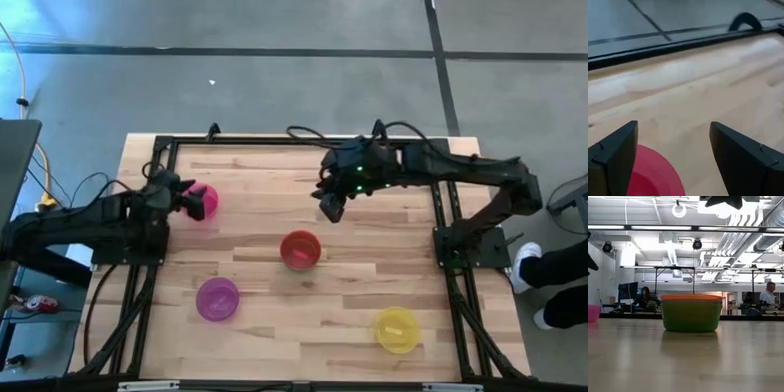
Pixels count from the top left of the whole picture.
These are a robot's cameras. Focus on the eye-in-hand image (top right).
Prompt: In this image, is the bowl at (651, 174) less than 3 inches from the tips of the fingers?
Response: Nope

